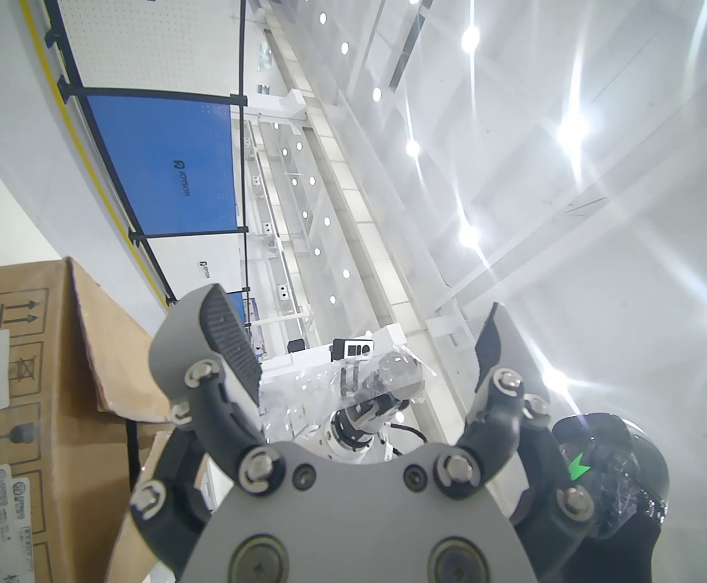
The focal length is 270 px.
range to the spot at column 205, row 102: 186 cm
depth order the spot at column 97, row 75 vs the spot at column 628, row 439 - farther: the spot at column 97, row 75
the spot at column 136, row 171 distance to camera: 209 cm
